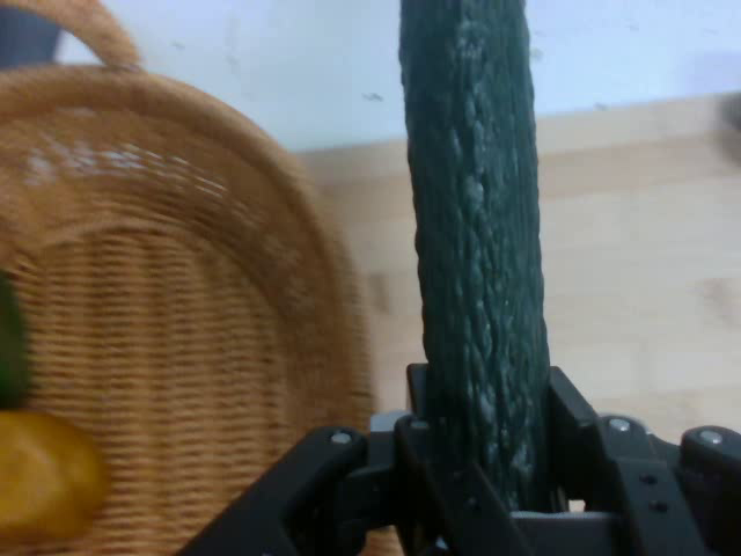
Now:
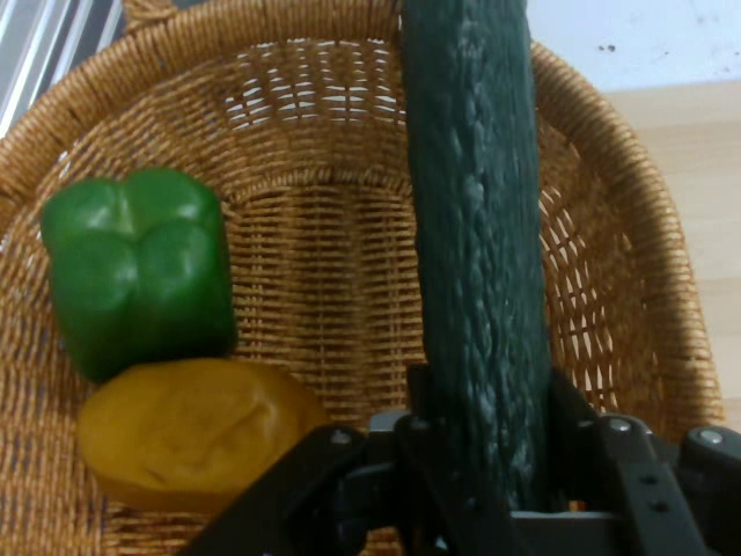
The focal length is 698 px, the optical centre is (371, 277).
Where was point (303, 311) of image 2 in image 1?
[92, 353]
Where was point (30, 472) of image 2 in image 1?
out of view
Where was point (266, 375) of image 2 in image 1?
[28, 423]
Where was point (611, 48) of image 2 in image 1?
[378, 97]
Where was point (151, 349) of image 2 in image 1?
out of view
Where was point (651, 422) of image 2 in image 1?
hidden
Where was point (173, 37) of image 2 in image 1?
out of view
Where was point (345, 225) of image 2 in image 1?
[133, 271]
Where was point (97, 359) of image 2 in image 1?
out of view
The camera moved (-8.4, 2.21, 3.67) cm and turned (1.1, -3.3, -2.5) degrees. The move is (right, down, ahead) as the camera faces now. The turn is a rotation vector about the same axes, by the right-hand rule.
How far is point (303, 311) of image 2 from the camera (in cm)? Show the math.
In image 1: (92, 353)
Lens distortion: small
Without the rotation = (92, 353) rotated by (-1.1, 3.3, 2.5) degrees = (134, 354)
Parallax in x = 134 - 303 = -169 px
Pixels from centre = 134 - 371 = -237 px
Depth = (focal length * move right - pixels from centre * move ahead) / parallax = (698 * (-8.4) - (-237) * 3.67) / (-169) = (-5863.2 - (-869.79)) / (-169) = -4993.41 / (-169) = 29.5 cm
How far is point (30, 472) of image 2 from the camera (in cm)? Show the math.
In image 1: out of view, so can't triangulate
Depth by eye ~ 27.1 cm
